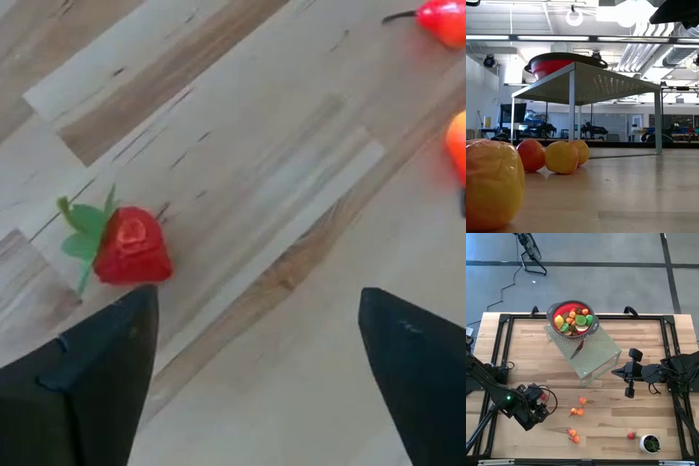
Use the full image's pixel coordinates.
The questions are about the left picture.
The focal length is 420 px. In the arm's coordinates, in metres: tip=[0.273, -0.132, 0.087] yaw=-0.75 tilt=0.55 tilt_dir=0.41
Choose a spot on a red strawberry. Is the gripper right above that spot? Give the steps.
Red strawberry: pixel (131, 246)
Where the gripper would land: (200, 305)
Offset right in the picture ≈ -0.032 m
Offset up in the picture ≈ 0.022 m
Picture right, in the arm's axes = (cos(yaw), sin(yaw)) = (cos(-0.75), sin(-0.75)) = (0.732, -0.682)
Picture up, in the arm's axes = (-sin(yaw), cos(yaw)) = (0.682, 0.732)
Move = offset right · picture right + offset up · picture up = -0.032 · (0.732, -0.682) + 0.022 · (0.682, 0.732) = (-0.008, 0.038) m
Target = tip + move = (0.273, -0.132) + (-0.008, 0.038) = (0.265, -0.094) m
Distance to move = √((-0.008)² + 0.038²) = 0.039 m
Lined up (within 0.02 m)? 0.039 ≥ 0.02, so no
